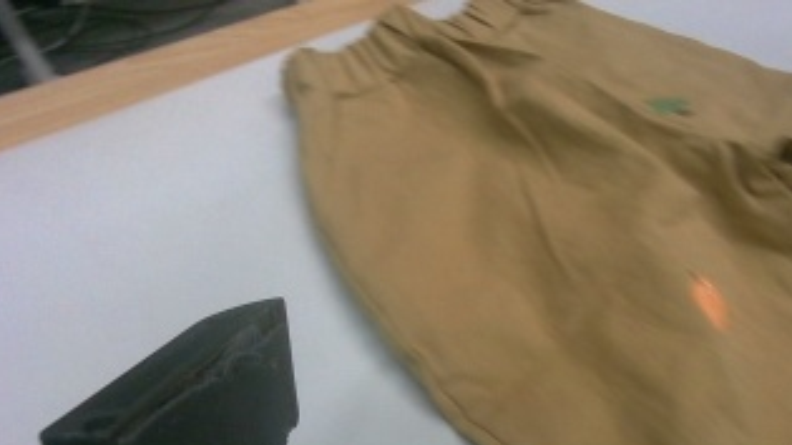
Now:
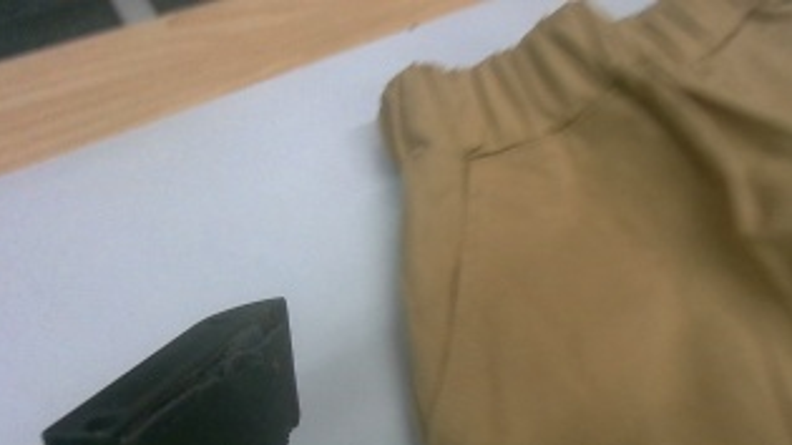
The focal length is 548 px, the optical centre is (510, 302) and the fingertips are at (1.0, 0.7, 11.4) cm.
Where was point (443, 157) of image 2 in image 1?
[321, 96]
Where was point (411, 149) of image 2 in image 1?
[301, 92]
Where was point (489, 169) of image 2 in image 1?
[353, 103]
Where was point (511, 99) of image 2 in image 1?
[363, 65]
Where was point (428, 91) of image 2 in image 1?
[309, 62]
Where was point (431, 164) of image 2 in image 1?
[314, 98]
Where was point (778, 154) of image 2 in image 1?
[511, 65]
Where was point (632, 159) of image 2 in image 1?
[439, 88]
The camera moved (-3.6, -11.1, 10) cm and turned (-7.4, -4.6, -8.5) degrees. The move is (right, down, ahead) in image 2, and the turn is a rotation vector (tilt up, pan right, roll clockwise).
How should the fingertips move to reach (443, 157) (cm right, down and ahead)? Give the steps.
Match in image 1: (321, 96)
Lens distortion: small
Without the rotation = (321, 96) rotated by (7.4, 4.6, 8.5) degrees = (398, -8)
Parallax in y = -8 - 157 = -165 px
Pixels from centre = -8 - 302 = -310 px
Depth = (focal length × move down - pixels from centre × move ahead) / parallax = (548 × (-11.1) - (-310) × 10) / (-165) = (-6082.8 - (-3100)) / (-165) = -2982.8 / (-165) = 18.1 cm
Right of the camera = (x - centre x) × depth / focal length = (443 - 510) × 18.1 / 548 = -2.2 cm
Down from the camera = (y - centre y) × depth / focal length = (157 - 302) × 18.1 / 548 = -4.8 cm
Offset = (right, down, depth) - fingertips = (-2.2, -4.8, 18.1) - (1.0, 0.7, 11.4) = (-3.2, -5.5, 6.7) cm
Between the fingers? no
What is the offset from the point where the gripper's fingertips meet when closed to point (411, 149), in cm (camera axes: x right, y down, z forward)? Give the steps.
Match in image 1: (301, 92)
Lens distortion: small
Without the rotation = (301, 92) rotated by (7.4, 4.6, 8.5) degrees = (378, -14)
Parallax in y = -14 - 149 = -163 px
Pixels from centre = -14 - 302 = -316 px
Depth = (focal length × move down - pixels from centre × move ahead) / parallax = (548 × (-11.1) - (-316) × 10) / (-163) = (-6082.8 - (-3160)) / (-163) = -2922.8 / (-163) = 17.9 cm
Right of the camera = (x - centre x) × depth / focal length = (411 - 510) × 17.9 / 548 = -3.2 cm
Down from the camera = (y - centre y) × depth / focal length = (149 - 302) × 17.9 / 548 = -5.0 cm
Offset = (right, down, depth) - fingertips = (-3.2, -5.0, 17.9) - (1.0, 0.7, 11.4) = (-4.2, -5.7, 6.5) cm
Between the fingers? no
